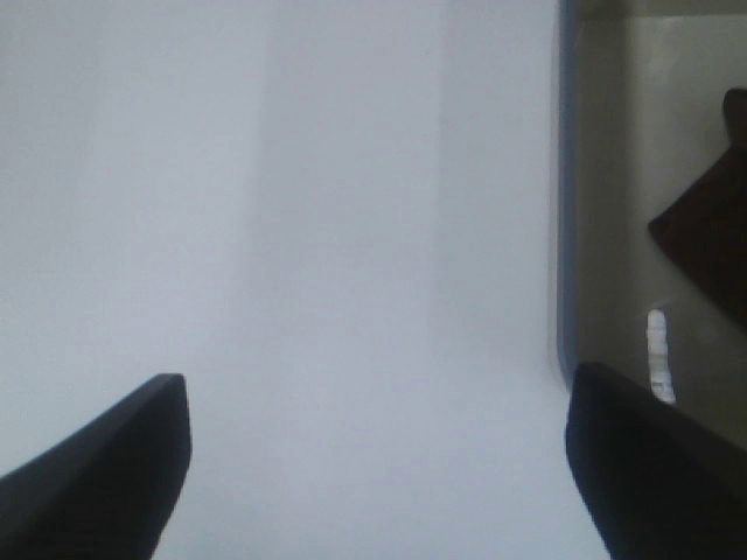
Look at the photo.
depth from camera for the dark brown cloth at pixel x=706, y=233
(in millimeters) Digits only.
442
In this wrist-cam shot, is the small white tag at pixel x=660, y=350 on the left or the right side of the fingers?
right
How far is the small white tag at pixel x=660, y=350 beyond where the jaws currently end, along the gripper axis in millimeters? Digits only.
273
Can you confirm the dark brown cloth at pixel x=706, y=233 lies to the right of the end effector? (yes/no)
yes
